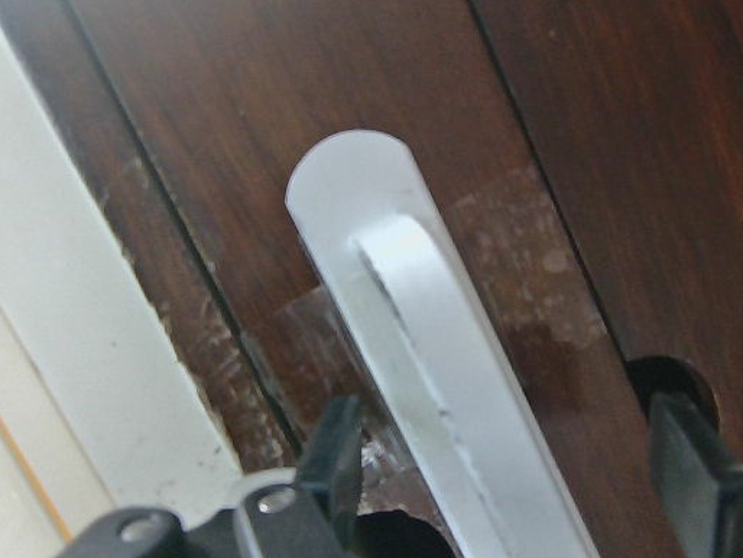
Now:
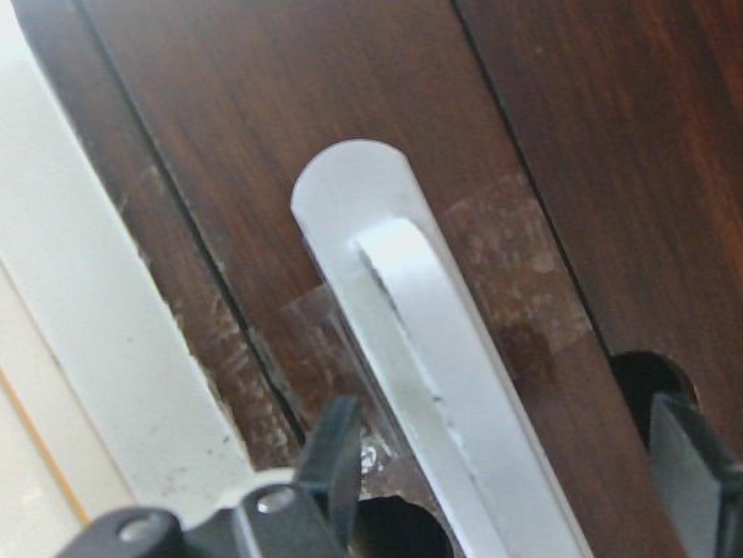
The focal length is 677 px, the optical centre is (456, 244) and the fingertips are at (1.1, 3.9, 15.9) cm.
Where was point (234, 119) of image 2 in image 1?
[225, 108]
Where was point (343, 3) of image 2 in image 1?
out of view
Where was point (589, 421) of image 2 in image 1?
[603, 430]
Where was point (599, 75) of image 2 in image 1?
[615, 61]
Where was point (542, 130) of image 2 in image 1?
[555, 120]
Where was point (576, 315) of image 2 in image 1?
[589, 318]
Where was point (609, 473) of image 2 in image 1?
[623, 484]
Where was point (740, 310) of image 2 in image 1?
out of view
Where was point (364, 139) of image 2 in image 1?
[364, 129]
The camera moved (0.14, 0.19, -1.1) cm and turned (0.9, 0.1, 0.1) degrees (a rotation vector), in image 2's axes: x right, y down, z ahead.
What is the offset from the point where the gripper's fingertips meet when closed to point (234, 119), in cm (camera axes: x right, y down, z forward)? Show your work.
Same point in image 1: (225, 108)
Lens distortion: small
With the camera's turn undone = (225, 108) rotated by (-0.9, -0.1, -0.1) degrees = (224, 119)
Disparity in x = 224 - 234 = -10 px
Pixels from centre = 224 - 456 = -232 px
Depth = (focal length * move right - pixels from centre * move ahead) / disparity = (677 * 0.14 - (-232) * (-1.1)) / (-10) = (94.78 - 255.2) / (-10) = -160.42 / (-10) = 16.0 cm
Right of the camera = (x - centre x) * depth / focal length = (234 - 456) * 16.0 / 677 = -5.2 cm
Down from the camera = (y - centre y) * depth / focal length = (119 - 244) * 16.0 / 677 = -3.0 cm
Offset = (right, down, depth) - fingertips = (-5.2, -3.0, 16.0) - (1.1, 3.9, 15.9) = (-6.3, -6.9, 0.1) cm
Is that point where the fingertips would close? no
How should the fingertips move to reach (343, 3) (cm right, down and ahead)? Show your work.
Same point in image 1: out of view, so can't triangulate
Depth by eye ~ 16.1 cm
Right of the camera = (x - centre x) * depth / focal length = (343 - 456) * 16.1 / 677 = -2.7 cm
Down from the camera = (y - centre y) * depth / focal length = (3 - 244) * 16.1 / 677 = -5.7 cm
Offset = (right, down, depth) - fingertips = (-2.7, -5.7, 16.1) - (1.1, 3.9, 15.9) = (-3.8, -9.6, 0.2) cm
Is that point where the fingertips would close? no
